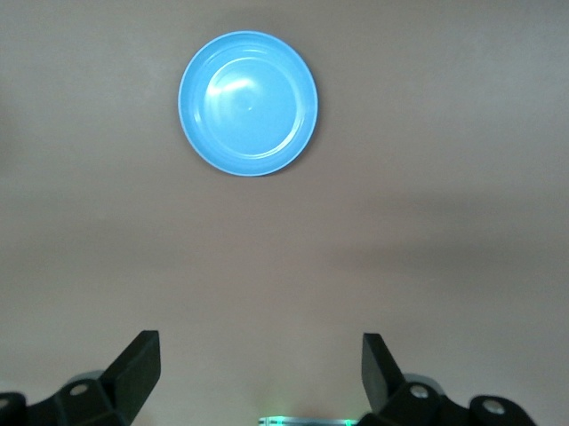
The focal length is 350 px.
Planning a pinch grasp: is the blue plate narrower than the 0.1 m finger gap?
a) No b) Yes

a) No

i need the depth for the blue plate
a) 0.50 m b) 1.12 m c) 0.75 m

a) 0.50 m

